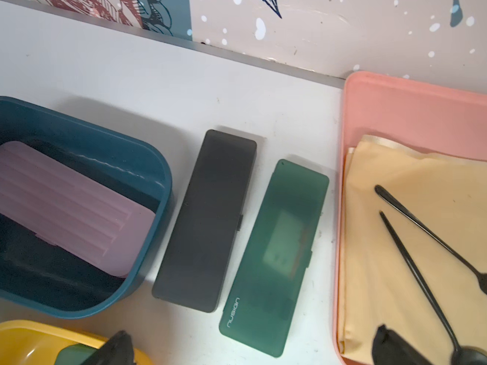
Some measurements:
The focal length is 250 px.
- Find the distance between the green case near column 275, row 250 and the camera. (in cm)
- ~27.8 cm.
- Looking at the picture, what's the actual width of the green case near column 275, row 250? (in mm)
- ~70 mm.
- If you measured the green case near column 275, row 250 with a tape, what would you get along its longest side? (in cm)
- ~19.5 cm.
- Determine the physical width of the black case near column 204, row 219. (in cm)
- ~7.0 cm.
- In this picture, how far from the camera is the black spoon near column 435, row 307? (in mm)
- ~281 mm.
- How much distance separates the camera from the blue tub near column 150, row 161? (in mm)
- ~278 mm.
